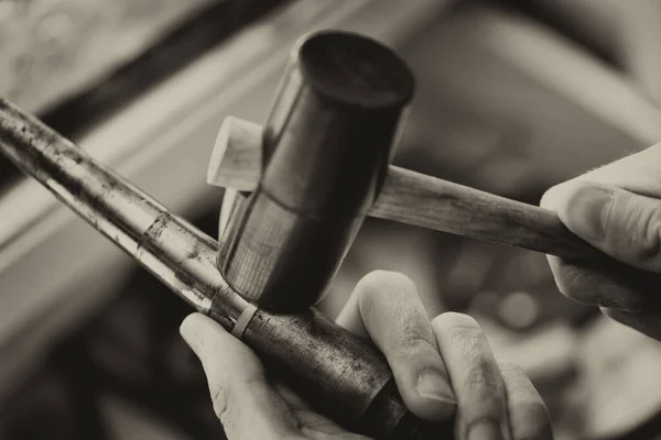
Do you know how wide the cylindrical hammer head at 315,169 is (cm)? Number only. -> 4.1
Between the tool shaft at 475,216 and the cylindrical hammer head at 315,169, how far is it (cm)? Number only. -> 7.2
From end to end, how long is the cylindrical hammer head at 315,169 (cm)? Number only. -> 9.5
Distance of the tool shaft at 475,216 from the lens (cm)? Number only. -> 37.9
